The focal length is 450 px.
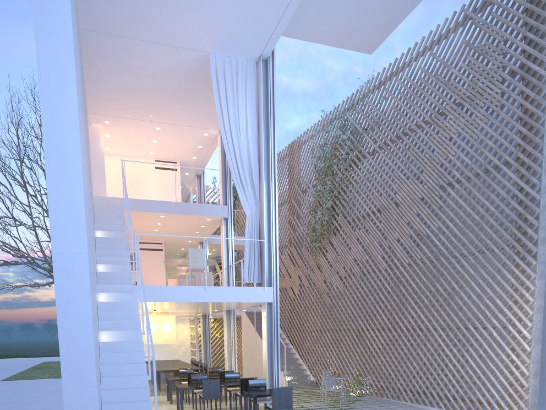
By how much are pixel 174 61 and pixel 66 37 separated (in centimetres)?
273

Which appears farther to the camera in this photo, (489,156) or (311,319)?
(311,319)

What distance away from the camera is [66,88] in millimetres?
2947

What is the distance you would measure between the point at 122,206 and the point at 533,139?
471 cm

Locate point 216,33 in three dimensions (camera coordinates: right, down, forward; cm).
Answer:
(-54, -150, 528)

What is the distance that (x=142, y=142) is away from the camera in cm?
764

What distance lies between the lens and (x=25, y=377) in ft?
30.7

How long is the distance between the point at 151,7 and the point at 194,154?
3.33 metres

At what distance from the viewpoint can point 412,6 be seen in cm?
538

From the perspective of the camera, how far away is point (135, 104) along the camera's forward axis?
654 cm

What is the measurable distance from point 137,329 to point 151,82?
3098 millimetres

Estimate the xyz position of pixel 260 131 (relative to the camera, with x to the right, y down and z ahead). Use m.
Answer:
(-0.13, -0.72, 5.50)

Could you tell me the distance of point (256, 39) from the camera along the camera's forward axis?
538 centimetres

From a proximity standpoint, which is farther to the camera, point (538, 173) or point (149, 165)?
point (149, 165)

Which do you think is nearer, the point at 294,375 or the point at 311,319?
the point at 294,375

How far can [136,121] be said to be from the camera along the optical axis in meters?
6.98

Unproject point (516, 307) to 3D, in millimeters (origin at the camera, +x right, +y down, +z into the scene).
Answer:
(2287, 899, 4251)

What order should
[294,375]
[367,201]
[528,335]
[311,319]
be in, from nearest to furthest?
[528,335], [367,201], [294,375], [311,319]

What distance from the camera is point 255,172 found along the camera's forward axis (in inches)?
214

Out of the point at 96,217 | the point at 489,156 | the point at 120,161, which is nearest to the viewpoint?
the point at 489,156

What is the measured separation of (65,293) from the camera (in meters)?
2.63

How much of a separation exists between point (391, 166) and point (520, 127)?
72.5 inches

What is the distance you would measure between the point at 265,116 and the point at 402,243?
2174 mm
